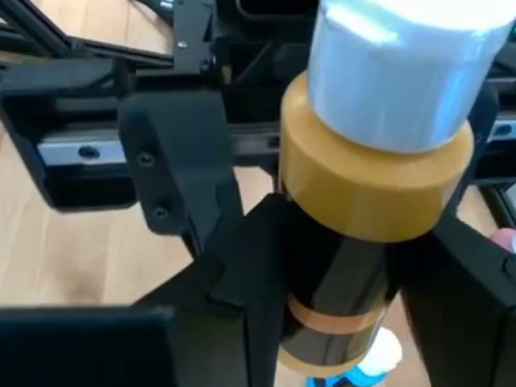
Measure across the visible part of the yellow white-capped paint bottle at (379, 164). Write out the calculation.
Real size ≈ 3.0 cm
Edges: (281, 133), (454, 188)
Size in pixels = sqrt((454 - 281)^2 + (188 - 133)^2) = 182 px
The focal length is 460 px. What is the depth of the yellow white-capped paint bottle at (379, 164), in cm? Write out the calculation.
Depth = focal length * real size / size in pixels = 460 * 3.0 / 182 = 7.6 cm
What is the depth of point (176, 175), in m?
0.124
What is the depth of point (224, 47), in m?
0.153
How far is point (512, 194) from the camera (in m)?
2.131
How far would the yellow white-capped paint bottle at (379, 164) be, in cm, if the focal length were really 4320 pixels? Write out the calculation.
Depth = focal length * real size / size in pixels = 4320 * 3.0 / 182 = 71.2 cm
